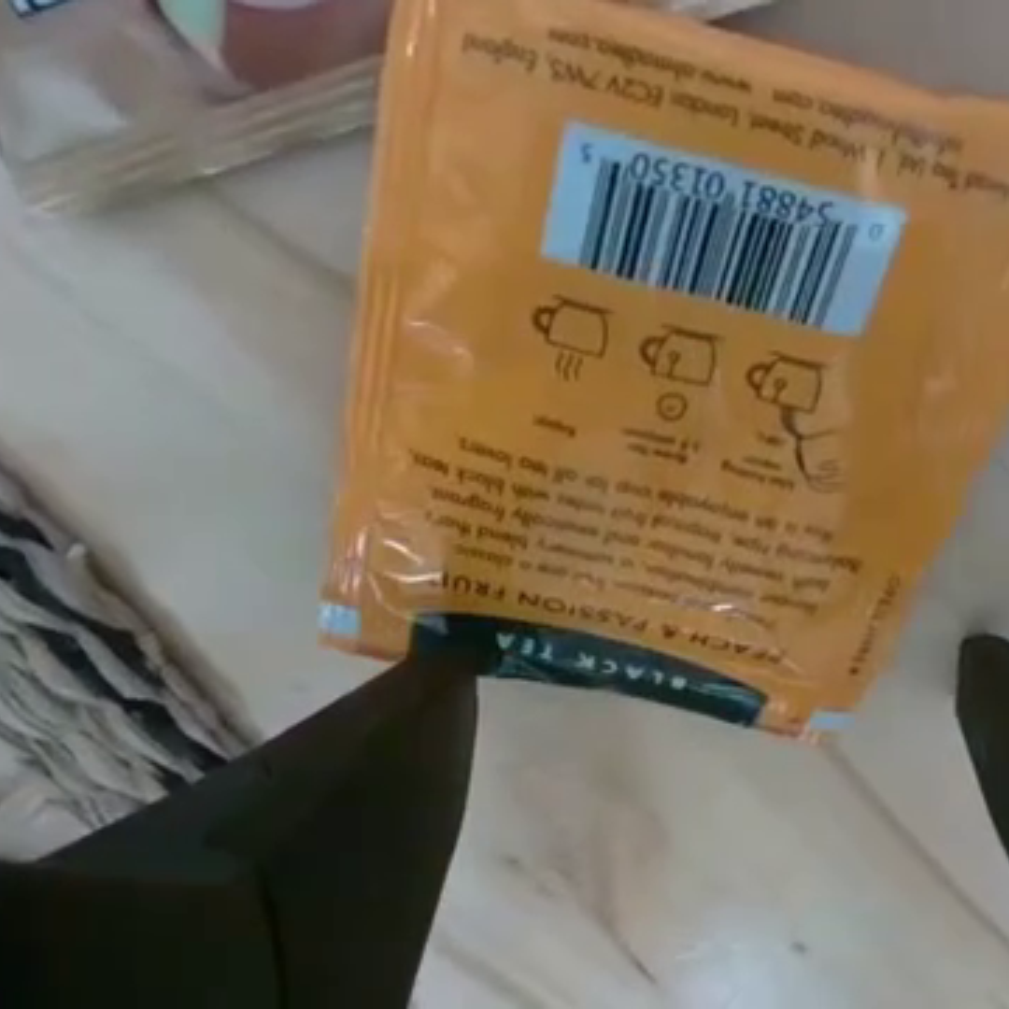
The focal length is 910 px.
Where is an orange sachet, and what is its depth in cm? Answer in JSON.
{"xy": [721, 256], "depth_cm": 8.0}
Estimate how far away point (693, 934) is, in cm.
13.5
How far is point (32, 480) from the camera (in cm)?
10.6
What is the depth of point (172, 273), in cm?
9.3
